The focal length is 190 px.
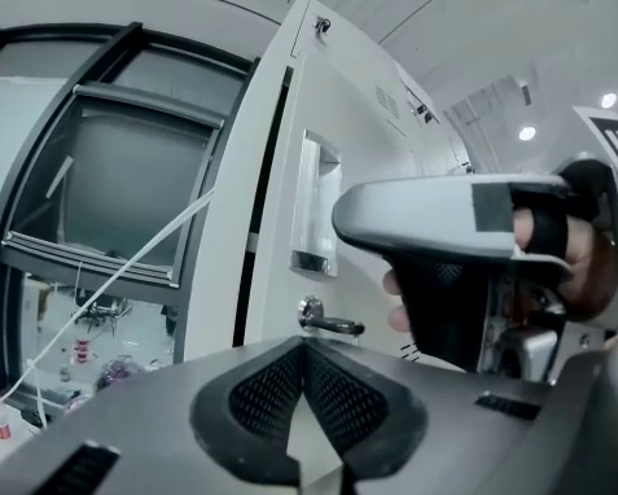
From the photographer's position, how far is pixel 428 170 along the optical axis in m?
0.35

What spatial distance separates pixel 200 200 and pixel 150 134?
0.67 metres

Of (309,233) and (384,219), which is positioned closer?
(384,219)

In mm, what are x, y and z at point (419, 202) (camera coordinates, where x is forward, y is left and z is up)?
(66, -41, 16)

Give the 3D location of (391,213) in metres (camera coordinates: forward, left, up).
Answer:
(0.073, -0.033, 0.013)

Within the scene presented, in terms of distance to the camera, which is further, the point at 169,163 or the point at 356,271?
the point at 169,163

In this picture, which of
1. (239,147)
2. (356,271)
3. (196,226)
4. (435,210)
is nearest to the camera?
(435,210)

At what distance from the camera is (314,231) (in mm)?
163

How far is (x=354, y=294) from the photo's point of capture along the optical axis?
0.18 metres

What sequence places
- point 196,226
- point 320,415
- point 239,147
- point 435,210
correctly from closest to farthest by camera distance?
point 435,210 → point 320,415 → point 239,147 → point 196,226

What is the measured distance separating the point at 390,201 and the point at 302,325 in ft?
0.36

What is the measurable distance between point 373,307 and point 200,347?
6.31 inches

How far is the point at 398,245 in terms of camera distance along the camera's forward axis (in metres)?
0.07

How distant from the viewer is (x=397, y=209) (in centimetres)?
7.1

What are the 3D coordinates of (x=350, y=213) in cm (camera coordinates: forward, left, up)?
(8.5, -1.8, 1.5)

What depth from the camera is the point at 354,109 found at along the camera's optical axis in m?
0.24

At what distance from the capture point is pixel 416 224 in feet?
0.22

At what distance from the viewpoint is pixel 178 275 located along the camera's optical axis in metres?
0.66

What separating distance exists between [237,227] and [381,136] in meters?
0.26

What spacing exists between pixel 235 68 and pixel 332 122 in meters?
1.52

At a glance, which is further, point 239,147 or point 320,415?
point 239,147

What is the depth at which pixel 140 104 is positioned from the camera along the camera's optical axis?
1.999 ft

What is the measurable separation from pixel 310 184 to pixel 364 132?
0.15 metres
